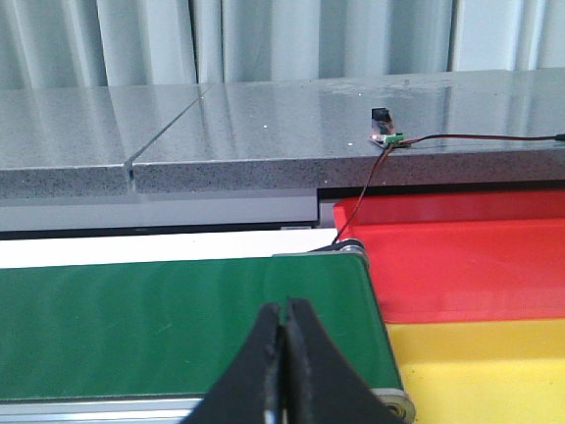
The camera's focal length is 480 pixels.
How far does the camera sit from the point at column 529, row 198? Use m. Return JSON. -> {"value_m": 0.580}
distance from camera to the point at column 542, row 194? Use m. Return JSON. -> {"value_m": 0.577}
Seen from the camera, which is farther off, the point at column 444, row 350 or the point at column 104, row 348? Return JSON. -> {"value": "point at column 444, row 350"}
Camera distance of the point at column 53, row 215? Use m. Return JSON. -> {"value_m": 0.616}
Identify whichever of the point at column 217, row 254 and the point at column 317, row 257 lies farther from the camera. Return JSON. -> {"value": "point at column 217, row 254"}
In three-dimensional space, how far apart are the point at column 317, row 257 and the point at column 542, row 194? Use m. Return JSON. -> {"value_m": 0.339}
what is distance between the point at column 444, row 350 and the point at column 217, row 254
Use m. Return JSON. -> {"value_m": 0.277}
